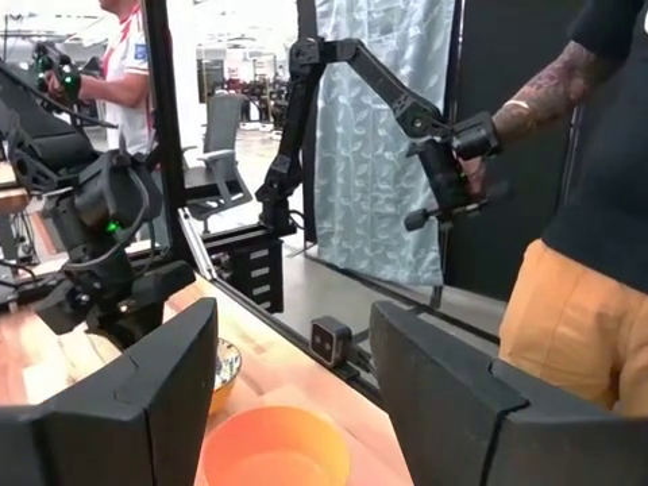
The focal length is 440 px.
In my own camera frame, to point at the orange bowl at pixel (276,447) I have to go down.
The approach-axis offset between the TCP and the orange bowl at pixel (276,447) is 21.2 centimetres.
